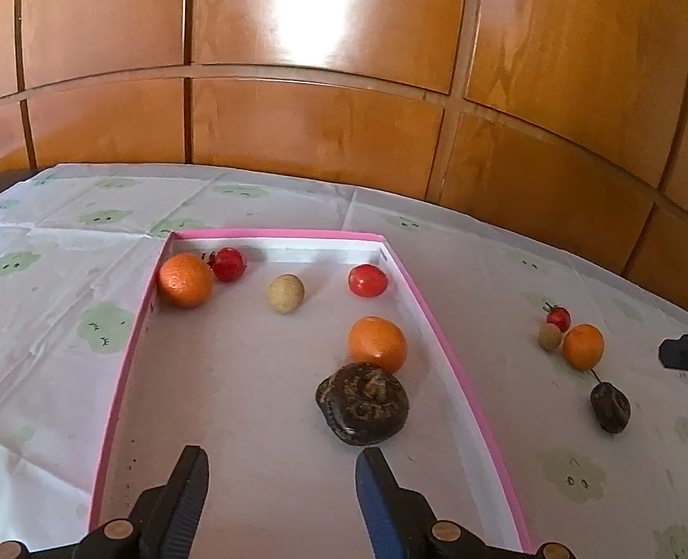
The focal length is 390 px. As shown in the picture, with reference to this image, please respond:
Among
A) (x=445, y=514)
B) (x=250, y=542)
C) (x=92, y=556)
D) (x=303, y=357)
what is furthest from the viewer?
(x=303, y=357)

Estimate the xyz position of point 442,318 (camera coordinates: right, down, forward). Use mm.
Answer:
(82, 30, 312)

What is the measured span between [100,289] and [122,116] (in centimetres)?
41.7

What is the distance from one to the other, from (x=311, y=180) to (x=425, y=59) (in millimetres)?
239

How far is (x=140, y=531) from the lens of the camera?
0.06 m

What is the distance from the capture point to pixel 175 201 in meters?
0.42

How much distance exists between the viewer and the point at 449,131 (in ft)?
1.67

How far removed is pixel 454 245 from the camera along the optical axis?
44.1 cm

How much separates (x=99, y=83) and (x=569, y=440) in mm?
764

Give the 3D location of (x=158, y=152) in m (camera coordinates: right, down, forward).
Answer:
(-0.291, -0.221, 0.561)

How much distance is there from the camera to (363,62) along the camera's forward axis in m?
0.47

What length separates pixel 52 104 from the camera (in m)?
0.51

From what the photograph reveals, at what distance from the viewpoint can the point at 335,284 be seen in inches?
12.39

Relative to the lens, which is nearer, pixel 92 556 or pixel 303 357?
pixel 92 556

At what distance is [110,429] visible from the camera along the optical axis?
5.58 inches

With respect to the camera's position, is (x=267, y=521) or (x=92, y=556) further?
(x=267, y=521)

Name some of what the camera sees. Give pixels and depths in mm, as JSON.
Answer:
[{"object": "pink-rimmed shallow tray", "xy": [446, 348], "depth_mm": 233}]

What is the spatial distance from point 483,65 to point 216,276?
445 mm
